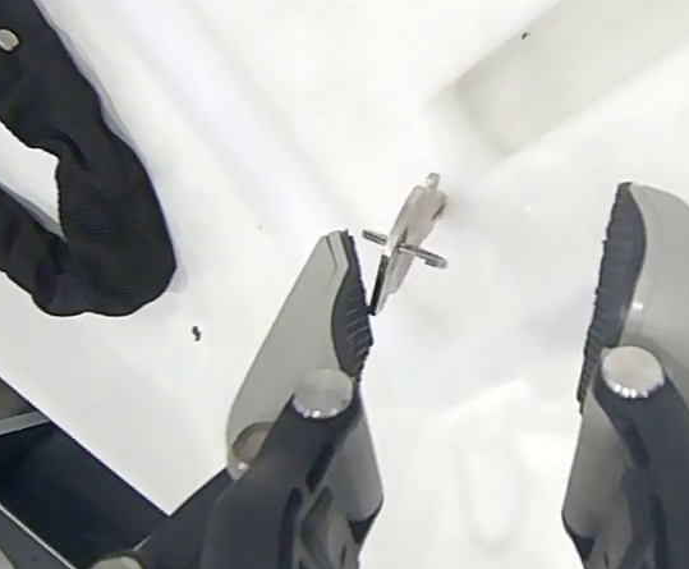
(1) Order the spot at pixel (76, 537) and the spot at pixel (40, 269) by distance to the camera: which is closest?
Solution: spot at pixel (40, 269)
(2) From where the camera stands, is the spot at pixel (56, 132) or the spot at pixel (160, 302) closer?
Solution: spot at pixel (56, 132)
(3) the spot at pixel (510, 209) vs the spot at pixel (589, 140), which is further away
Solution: spot at pixel (510, 209)
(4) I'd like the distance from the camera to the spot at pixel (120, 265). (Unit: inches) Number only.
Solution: 10
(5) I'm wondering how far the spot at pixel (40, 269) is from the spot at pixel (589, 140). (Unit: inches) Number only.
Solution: 9
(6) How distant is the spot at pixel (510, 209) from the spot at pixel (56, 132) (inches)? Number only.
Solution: 6
